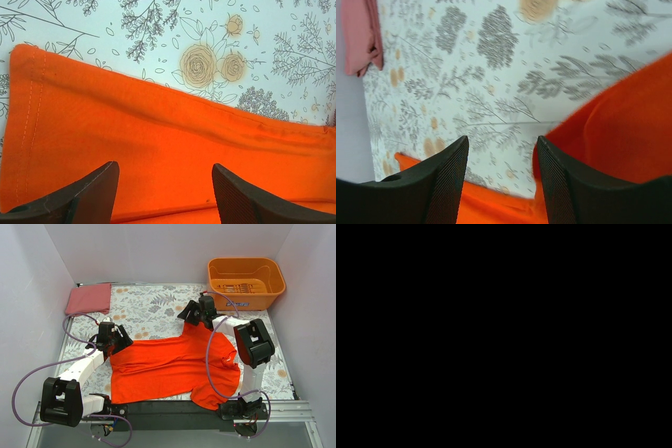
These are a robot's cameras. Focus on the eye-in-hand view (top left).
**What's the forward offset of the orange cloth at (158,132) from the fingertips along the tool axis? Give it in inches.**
Measured along the approach axis, the fingertips are short of the orange cloth at (158,132) by 2.1 inches.

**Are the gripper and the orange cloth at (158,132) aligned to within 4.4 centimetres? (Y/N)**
Y

